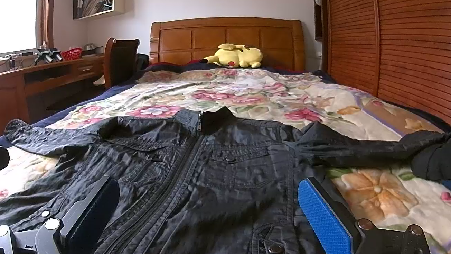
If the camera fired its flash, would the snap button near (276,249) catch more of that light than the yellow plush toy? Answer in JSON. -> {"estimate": "yes"}
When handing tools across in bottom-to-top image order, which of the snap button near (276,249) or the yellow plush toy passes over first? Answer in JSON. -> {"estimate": "the snap button"}
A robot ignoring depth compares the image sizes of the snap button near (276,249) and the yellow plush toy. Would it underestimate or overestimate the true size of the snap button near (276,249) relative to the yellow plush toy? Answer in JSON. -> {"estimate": "overestimate"}
